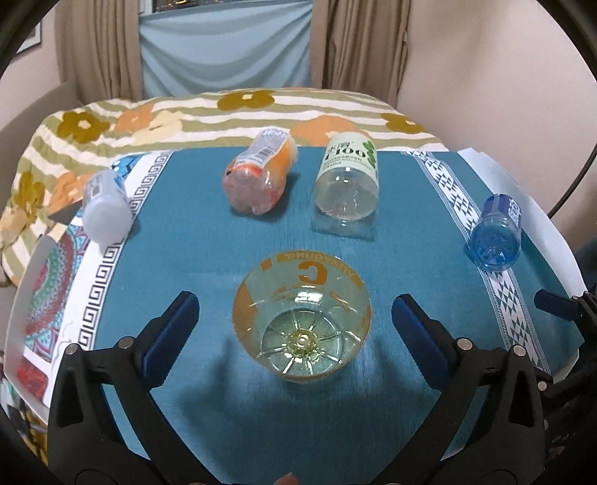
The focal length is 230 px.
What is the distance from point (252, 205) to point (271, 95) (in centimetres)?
90.8

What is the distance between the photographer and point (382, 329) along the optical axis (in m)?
0.158

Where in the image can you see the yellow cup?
[302, 321]

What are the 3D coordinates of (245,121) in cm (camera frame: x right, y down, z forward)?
(-18.7, -39.5, 76.7)

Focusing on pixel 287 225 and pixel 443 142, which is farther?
pixel 443 142

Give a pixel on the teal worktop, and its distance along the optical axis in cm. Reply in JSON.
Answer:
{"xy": [209, 239], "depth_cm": 20.8}

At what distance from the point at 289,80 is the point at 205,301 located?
1.491 meters

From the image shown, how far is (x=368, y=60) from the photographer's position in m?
1.075

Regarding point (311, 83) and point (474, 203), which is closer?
point (474, 203)

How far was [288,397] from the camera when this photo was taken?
0.124 m

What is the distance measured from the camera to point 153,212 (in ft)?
0.748

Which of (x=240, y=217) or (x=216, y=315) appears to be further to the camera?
(x=240, y=217)

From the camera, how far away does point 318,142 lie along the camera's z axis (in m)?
0.696

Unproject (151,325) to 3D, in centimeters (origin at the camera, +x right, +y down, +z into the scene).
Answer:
(-5.7, 3.8, 7.2)

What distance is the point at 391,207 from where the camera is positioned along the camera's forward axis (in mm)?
250

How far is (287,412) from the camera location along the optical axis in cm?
11.7

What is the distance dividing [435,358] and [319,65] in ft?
4.817

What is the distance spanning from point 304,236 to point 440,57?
118.9 cm

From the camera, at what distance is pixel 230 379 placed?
0.130 metres
